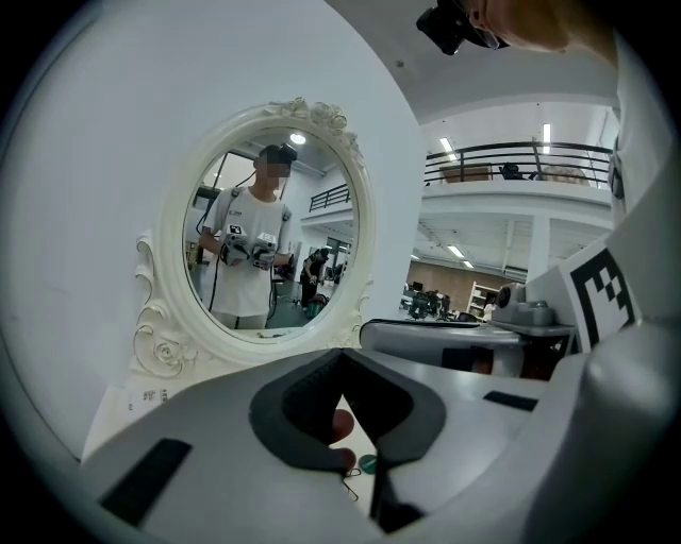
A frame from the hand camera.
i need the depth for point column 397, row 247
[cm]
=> 66.9
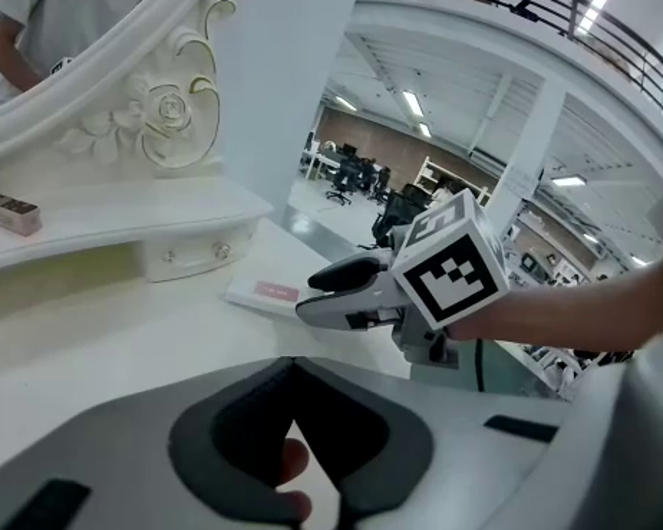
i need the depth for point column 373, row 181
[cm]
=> 473.9
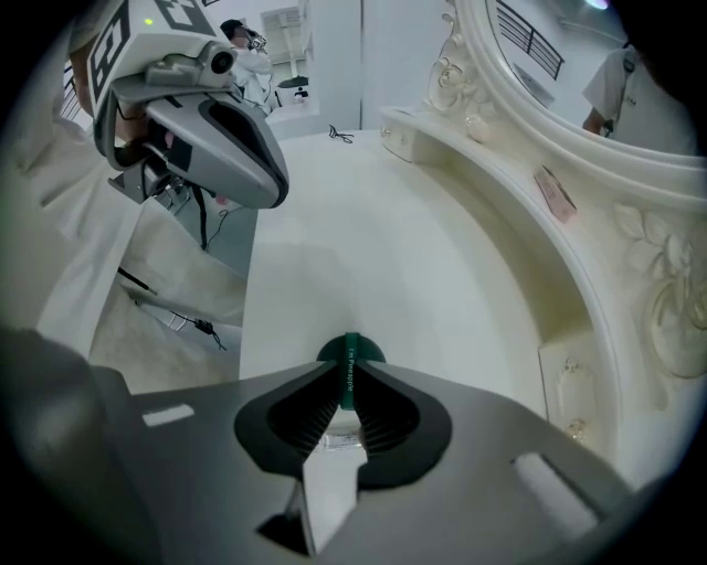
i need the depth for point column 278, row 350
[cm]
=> 13.2
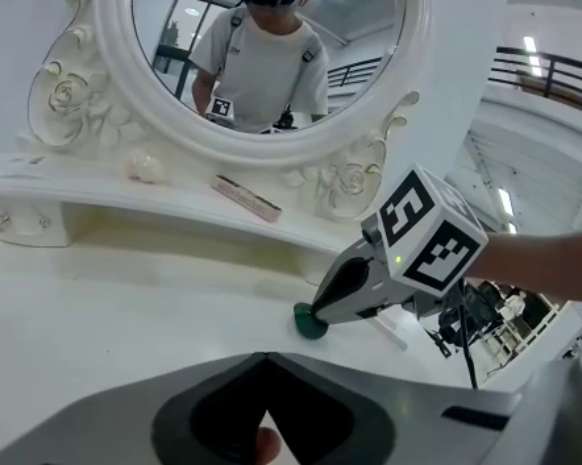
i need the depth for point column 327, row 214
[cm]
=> 42.7
